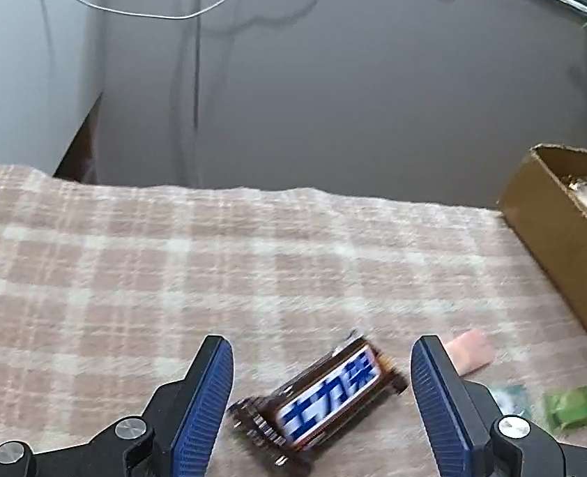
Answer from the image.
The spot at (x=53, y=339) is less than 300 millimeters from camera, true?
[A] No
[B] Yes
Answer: [B] Yes
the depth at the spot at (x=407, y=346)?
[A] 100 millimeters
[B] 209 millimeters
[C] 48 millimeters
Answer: [B] 209 millimeters
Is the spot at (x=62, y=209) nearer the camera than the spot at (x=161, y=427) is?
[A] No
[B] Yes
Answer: [A] No
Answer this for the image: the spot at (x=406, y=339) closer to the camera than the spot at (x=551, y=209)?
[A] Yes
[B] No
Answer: [A] Yes
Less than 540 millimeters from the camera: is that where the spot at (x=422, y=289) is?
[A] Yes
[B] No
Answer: [A] Yes
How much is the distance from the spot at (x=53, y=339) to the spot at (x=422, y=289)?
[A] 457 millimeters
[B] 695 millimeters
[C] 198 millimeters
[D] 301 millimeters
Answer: [C] 198 millimeters
